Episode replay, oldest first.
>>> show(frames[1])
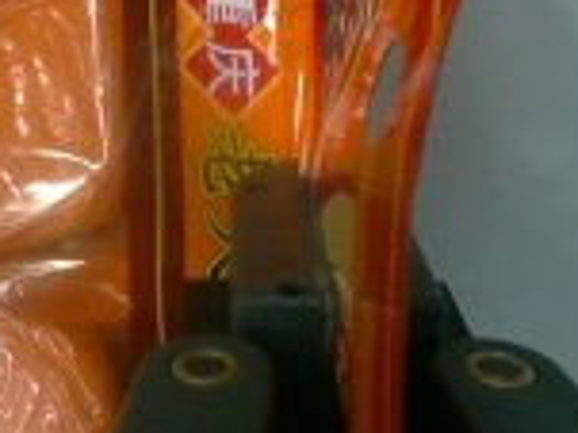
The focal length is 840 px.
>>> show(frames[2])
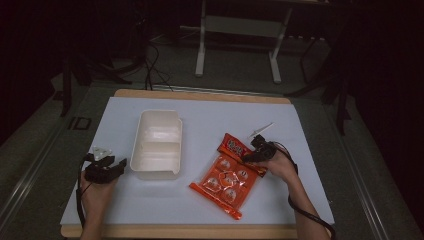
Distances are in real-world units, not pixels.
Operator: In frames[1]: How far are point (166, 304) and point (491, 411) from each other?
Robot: I'd say 4.8 centimeters.
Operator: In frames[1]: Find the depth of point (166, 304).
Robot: About 10.4 centimeters from the camera.
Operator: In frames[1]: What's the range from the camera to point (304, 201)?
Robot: It's about 8.8 centimeters away.
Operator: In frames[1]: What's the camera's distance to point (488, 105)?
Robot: Somewhere near 11.8 centimeters.
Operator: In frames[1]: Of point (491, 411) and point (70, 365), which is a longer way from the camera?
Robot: Point (70, 365) is further away.
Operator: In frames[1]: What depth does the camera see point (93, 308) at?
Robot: Estimated at 10.7 centimeters.
